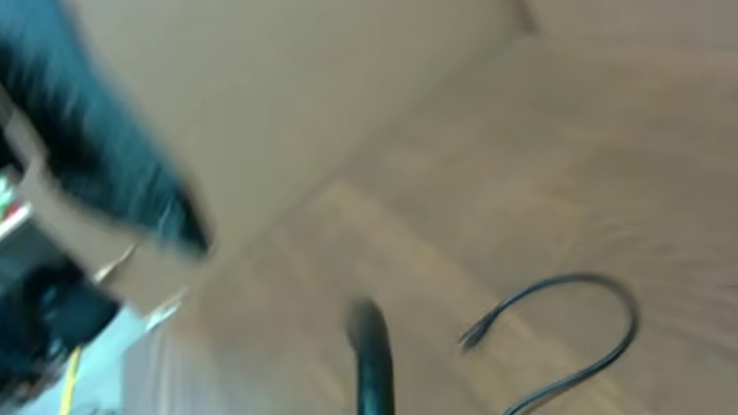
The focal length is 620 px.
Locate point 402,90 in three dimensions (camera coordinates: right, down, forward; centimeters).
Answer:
(5.5, -18.6, 101.8)

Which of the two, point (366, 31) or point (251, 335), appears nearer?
point (251, 335)

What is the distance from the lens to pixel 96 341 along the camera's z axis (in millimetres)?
3603

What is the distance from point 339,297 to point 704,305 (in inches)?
15.66

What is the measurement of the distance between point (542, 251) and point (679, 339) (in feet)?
0.576

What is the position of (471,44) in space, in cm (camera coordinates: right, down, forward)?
(16.8, -26.4, 103.5)

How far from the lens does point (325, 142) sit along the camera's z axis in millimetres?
997

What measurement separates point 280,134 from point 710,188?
24.64 inches

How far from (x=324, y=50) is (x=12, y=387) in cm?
338.9

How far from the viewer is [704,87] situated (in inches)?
24.97

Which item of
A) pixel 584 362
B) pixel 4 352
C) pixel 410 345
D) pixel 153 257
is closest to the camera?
pixel 584 362

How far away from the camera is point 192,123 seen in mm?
915

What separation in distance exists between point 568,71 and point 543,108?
8.2cm

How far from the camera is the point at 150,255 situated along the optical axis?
36.63 inches

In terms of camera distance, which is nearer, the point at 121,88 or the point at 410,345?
the point at 410,345

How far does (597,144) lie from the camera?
664 mm

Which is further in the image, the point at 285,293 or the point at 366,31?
the point at 366,31

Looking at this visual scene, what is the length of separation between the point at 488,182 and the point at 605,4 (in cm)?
30.1

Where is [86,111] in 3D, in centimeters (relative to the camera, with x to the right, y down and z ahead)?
(-4.9, -1.6, 11.0)

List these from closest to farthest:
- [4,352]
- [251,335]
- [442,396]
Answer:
[442,396]
[251,335]
[4,352]

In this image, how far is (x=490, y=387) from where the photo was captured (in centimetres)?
47.9

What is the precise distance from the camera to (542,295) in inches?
20.80

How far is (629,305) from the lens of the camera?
1.527 ft
